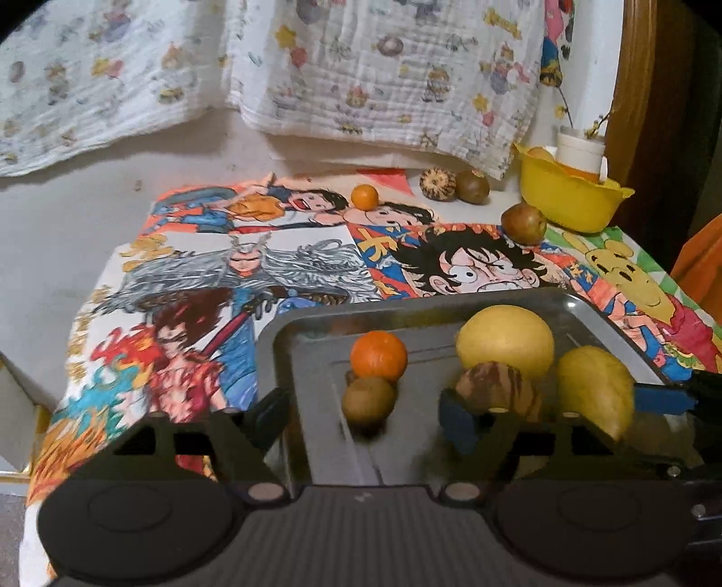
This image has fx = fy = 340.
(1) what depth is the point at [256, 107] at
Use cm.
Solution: 31.6 centimeters.
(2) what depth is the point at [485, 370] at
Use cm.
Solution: 15.5 centimeters.
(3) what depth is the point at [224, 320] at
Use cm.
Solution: 21.8 centimeters.
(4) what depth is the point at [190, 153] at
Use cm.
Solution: 38.0 centimeters.
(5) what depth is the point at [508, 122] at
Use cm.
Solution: 43.8 centimeters.
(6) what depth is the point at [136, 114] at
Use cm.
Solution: 29.5 centimeters.
